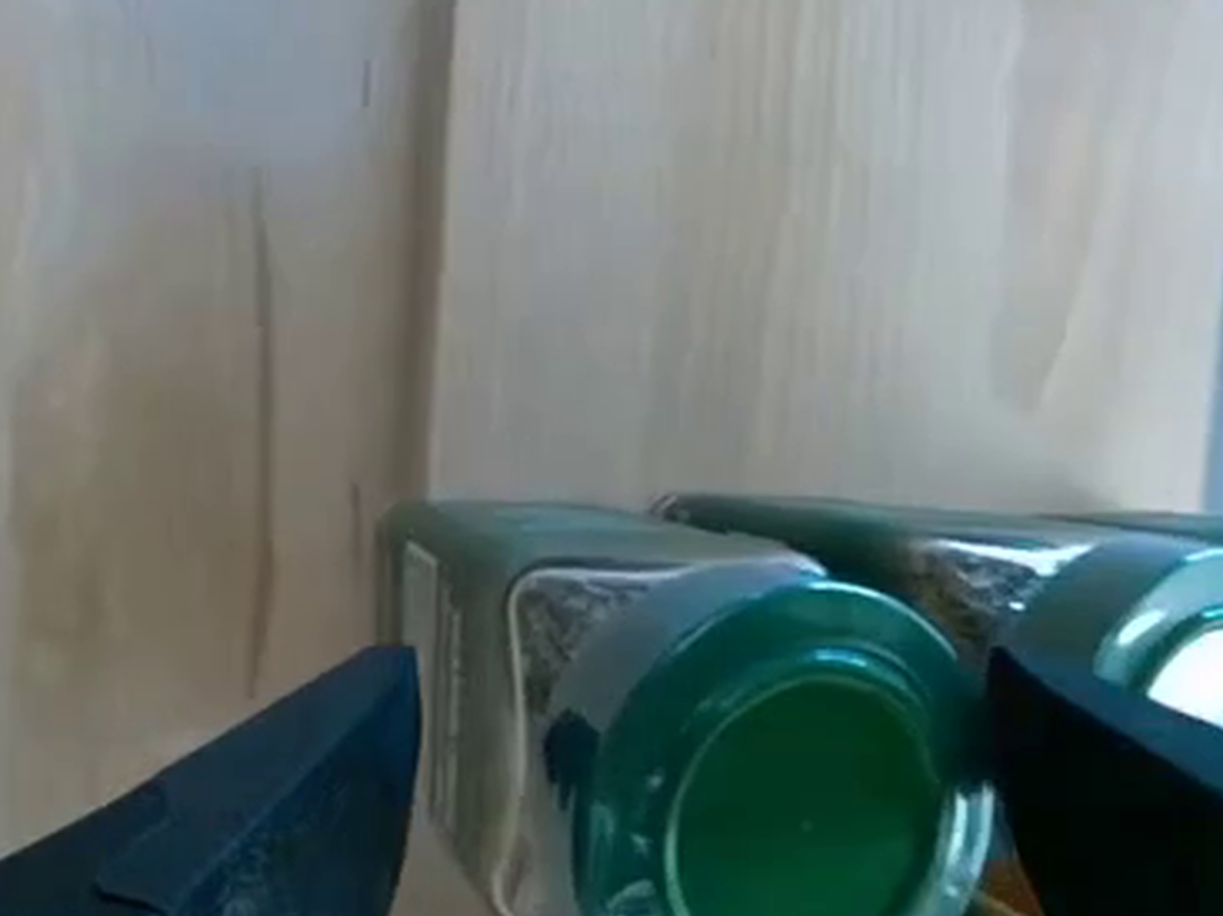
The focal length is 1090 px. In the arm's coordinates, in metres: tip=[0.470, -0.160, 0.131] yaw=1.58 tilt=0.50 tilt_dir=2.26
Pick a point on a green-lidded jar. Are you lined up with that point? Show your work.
Green-lidded jar: at (771, 784)
Going straight down, the gripper lands at: (710, 688)
Gap right in the picture ≈ -0.001 m
Gap up in the picture ≈ -0.005 m
Picture right, in the arm's axes = (cos(yaw), sin(yaw)) = (cos(1.58), sin(1.58)) = (-0.009, 1.000)
Picture up, in the arm's axes = (-sin(yaw), cos(yaw)) = (-1.000, -0.009)
Move = gap right * picture right + gap up * picture up = -0.001 * (-0.009, 1.000) + (-0.005) * (-1.000, -0.009) = (0.005, -0.001) m
Goal = tip + move = (0.470, -0.160) + (0.005, -0.001) = (0.475, -0.161) m
Length of the move = sqrt(0.005^2 + (-0.001)^2) = 0.005 m
Lined up (within 0.02 m)? 0.005 < 0.02, so yes
